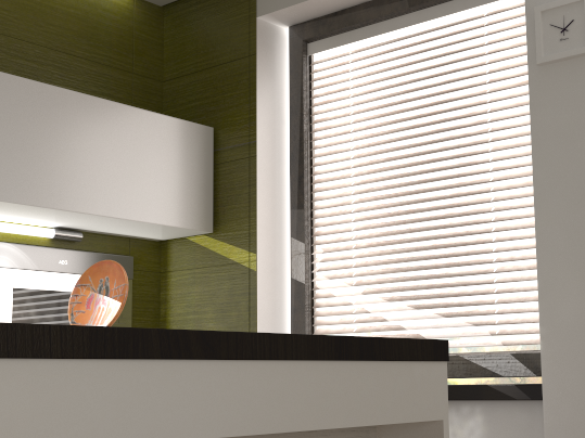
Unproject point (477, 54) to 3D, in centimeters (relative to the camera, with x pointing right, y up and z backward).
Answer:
(65, 58, -338)

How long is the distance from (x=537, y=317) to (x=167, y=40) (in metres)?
2.06

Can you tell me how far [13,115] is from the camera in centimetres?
326

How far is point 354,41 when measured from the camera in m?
3.75

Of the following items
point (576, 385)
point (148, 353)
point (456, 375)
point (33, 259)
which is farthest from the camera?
point (33, 259)

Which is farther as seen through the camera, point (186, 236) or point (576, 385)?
point (186, 236)

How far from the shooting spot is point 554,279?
9.01 feet

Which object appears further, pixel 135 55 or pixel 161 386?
pixel 135 55

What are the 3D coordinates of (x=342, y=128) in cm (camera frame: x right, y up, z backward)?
(65, 118, -1254)

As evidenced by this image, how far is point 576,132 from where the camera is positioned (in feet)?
9.04

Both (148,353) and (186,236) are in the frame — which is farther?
(186,236)

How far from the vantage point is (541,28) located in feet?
9.35

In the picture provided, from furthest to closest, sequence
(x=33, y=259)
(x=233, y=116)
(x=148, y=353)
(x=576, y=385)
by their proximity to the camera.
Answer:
1. (x=233, y=116)
2. (x=33, y=259)
3. (x=576, y=385)
4. (x=148, y=353)

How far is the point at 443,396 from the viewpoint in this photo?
2.33m

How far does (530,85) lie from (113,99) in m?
1.84

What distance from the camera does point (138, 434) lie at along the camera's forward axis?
164 centimetres

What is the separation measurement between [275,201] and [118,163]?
2.09 feet

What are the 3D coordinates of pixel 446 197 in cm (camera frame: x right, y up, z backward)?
(55, 8, -339)

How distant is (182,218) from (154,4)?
105 centimetres

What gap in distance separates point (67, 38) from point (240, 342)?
2.38 metres

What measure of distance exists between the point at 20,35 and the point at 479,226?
957 centimetres

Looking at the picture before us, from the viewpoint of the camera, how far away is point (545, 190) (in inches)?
110

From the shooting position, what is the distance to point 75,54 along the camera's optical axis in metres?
3.89
